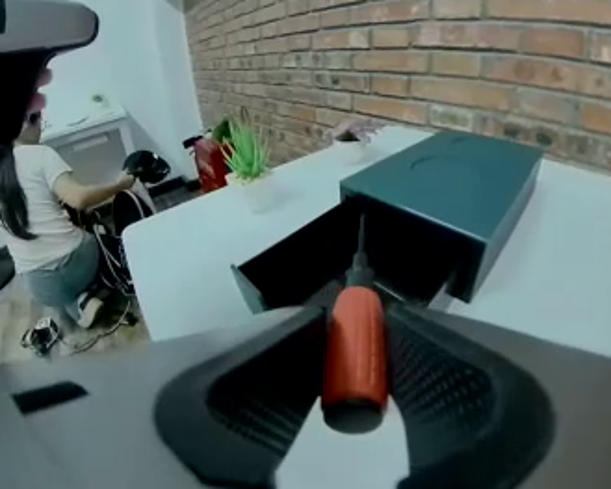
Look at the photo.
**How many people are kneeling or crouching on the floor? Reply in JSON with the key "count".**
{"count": 1}

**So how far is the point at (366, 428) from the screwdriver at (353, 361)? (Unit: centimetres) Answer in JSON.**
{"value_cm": 2.6}

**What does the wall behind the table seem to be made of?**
The wall seems to be made of brick.

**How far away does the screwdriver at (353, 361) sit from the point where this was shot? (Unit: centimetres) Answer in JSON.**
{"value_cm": 10.5}

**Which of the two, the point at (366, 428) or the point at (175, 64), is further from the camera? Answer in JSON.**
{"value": "point at (175, 64)"}

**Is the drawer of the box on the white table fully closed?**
No, the drawer of the box is pulled open.

